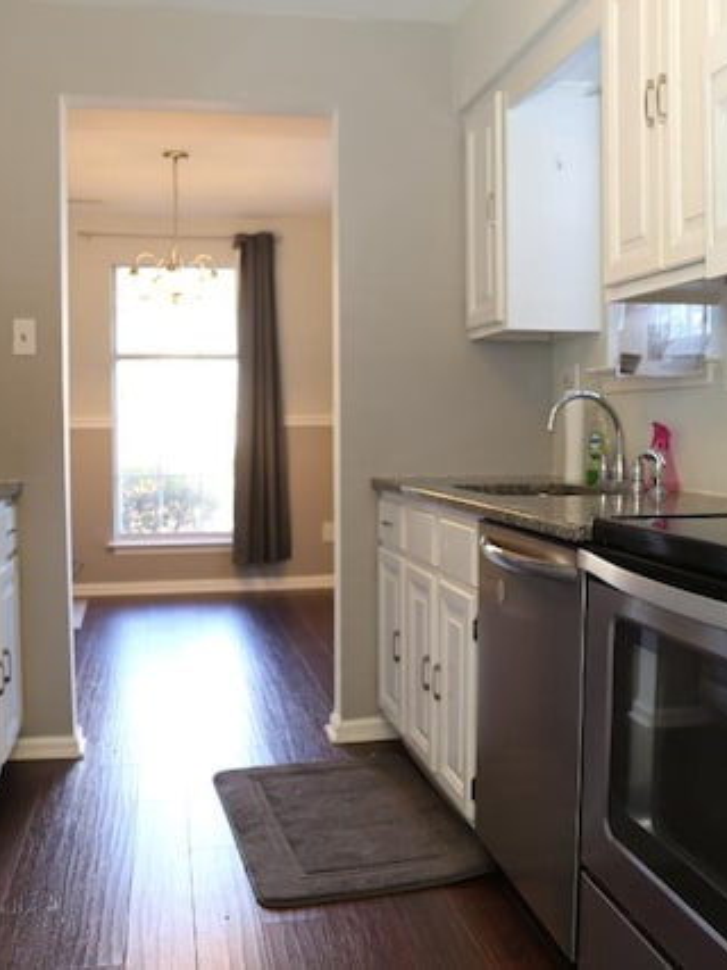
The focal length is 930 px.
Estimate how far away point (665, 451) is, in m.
2.434
